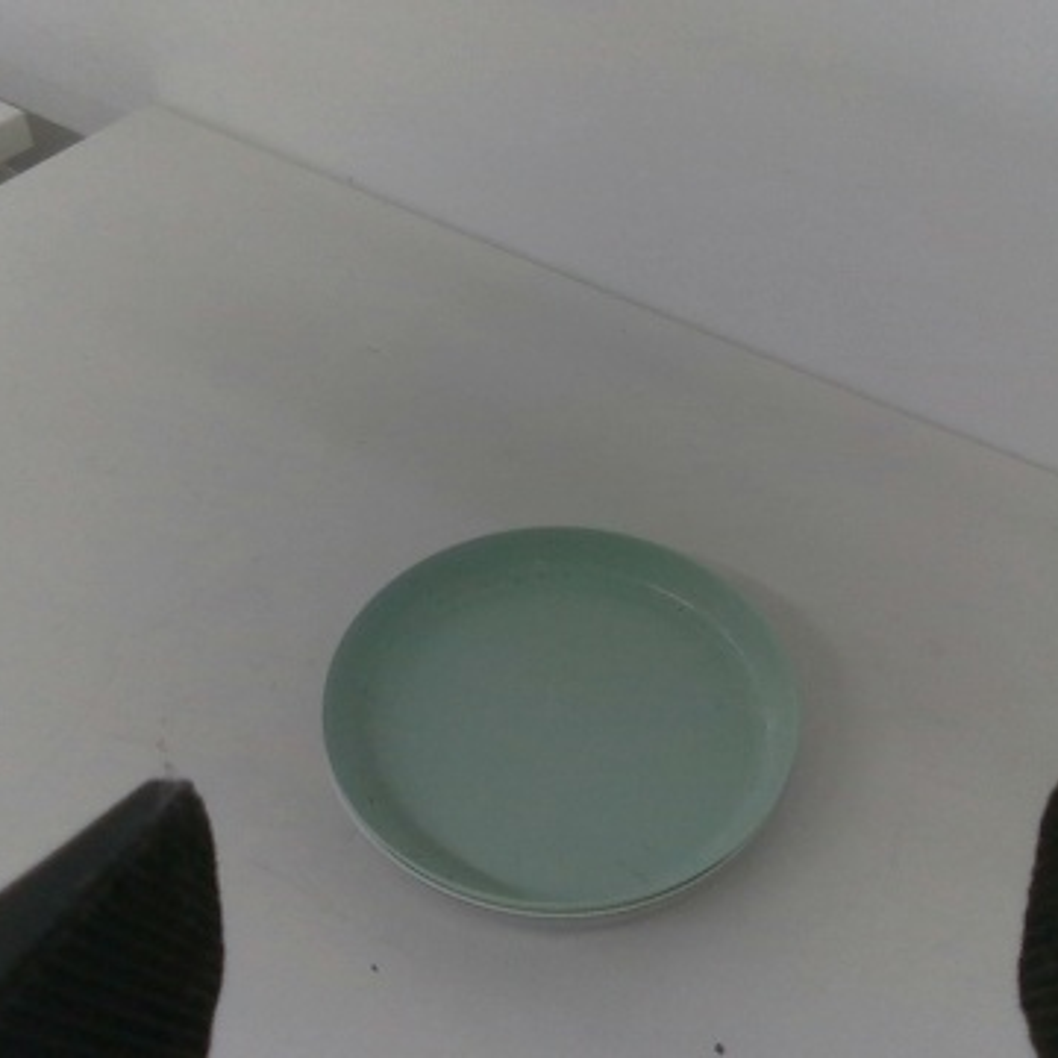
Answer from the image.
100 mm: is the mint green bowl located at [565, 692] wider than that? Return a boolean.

true

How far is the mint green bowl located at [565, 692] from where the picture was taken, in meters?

0.553

